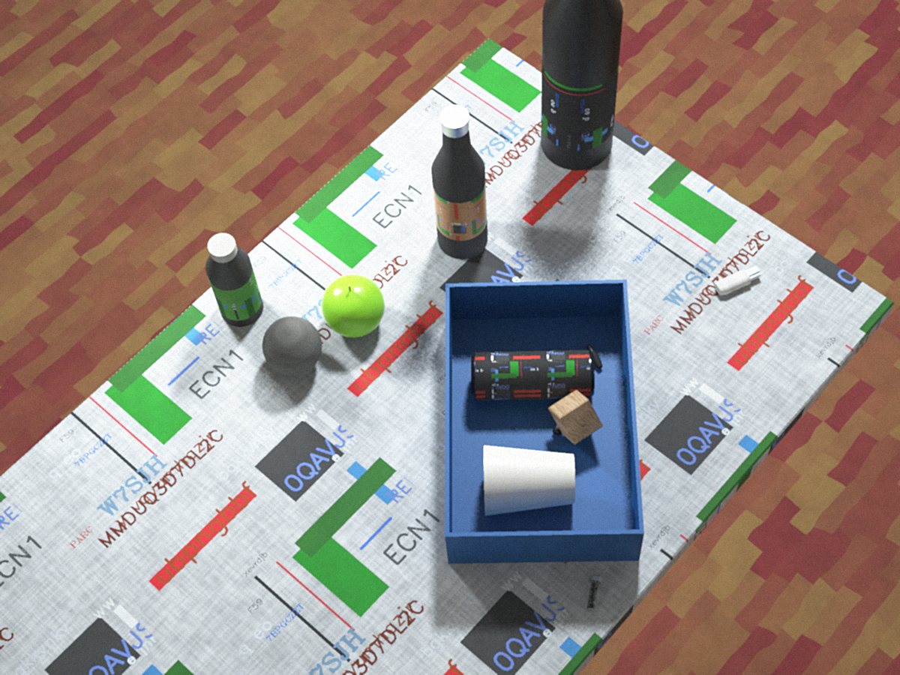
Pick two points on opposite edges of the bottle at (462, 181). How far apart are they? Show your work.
Real size ≈ 5.9 cm
Edge pixels: (432, 183), (485, 180)
Size in the image = √((485 - 432)² + (183 - 180)²) = 53 px
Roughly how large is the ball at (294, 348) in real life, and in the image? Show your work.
Real size ≈ 6.5 cm
Edge pixels: (271, 324), (312, 366)
Size in the image = √((312 - 271)² + (366 - 324)²) = 59 px
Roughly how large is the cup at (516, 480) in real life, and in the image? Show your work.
Real size ≈ 9.4 cm
Edge pixels: (484, 480), (574, 480)
Size in the image = 574 - 484 = 90 px
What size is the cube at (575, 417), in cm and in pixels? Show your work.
Real size ≈ 4.7 cm
Edge pixels: (564, 398), (587, 435)
Size in the image = √((587 - 564)² + (435 - 398)²) = 44 px
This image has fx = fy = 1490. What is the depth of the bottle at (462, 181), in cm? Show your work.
Distance from the camera = focal length × real size / size in the image = 1490 × 5.9 / 53 = 165.9 cm
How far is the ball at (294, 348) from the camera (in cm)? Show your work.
Distance from the camera = focal length × real size / size in the image = 1490 × 6.5 / 59 = 164.2 cm
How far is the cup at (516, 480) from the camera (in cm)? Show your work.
Distance from the camera = focal length × real size / size in the image = 1490 × 9.4 / 90 = 155.6 cm
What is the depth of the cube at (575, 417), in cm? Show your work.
Distance from the camera = focal length × real size / size in the image = 1490 × 4.7 / 44 = 159.2 cm
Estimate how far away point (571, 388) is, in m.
1.615
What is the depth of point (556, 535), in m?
1.499
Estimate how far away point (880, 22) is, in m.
3.118
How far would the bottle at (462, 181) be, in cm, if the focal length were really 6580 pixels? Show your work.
Distance from the camera = focal length × real size / size in the image = 6580 × 5.9 / 53 = 732.5 cm
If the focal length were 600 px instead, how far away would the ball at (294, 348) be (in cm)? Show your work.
Distance from the camera = focal length × real size / size in the image = 600 × 6.5 / 59 = 66.1 cm
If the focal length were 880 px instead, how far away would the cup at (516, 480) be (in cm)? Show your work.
Distance from the camera = focal length × real size / size in the image = 880 × 9.4 / 90 = 91.9 cm
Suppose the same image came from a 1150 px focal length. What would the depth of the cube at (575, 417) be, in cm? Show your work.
Distance from the camera = focal length × real size / size in the image = 1150 × 4.7 / 44 = 122.8 cm
